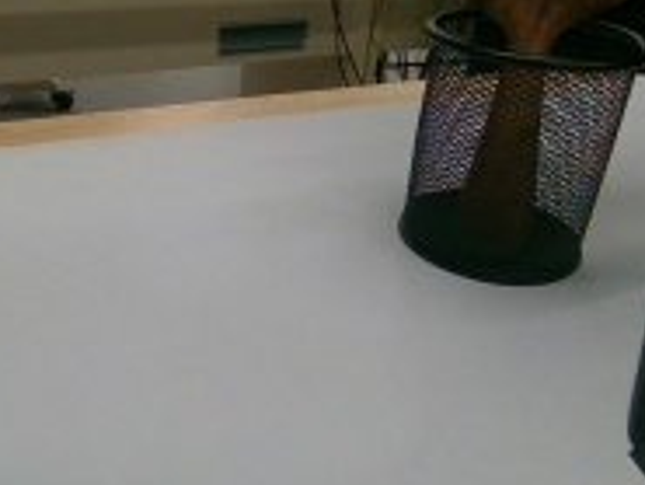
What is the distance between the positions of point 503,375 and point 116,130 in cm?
31.1

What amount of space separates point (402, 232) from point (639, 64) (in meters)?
0.117

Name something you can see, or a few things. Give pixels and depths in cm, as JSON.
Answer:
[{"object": "cup", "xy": [521, 148], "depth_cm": 31.6}]

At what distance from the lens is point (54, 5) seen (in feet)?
4.479

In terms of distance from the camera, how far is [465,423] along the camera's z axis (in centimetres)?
25.7

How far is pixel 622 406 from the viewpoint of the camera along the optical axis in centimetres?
27.7

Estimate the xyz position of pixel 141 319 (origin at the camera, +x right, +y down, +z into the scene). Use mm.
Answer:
(-69, 29, 281)

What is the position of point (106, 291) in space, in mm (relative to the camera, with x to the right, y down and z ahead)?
(-87, 20, 296)

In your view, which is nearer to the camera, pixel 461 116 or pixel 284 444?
pixel 284 444

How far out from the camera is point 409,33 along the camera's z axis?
180.6 centimetres

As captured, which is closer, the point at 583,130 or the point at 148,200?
the point at 583,130

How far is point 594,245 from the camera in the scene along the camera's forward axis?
38.7 centimetres

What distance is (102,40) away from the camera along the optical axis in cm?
145.3

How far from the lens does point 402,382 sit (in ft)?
0.891

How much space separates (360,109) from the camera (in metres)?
0.531

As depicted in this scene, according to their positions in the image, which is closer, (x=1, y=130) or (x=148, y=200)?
(x=148, y=200)

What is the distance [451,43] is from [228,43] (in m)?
1.352

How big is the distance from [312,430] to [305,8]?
1.513 meters
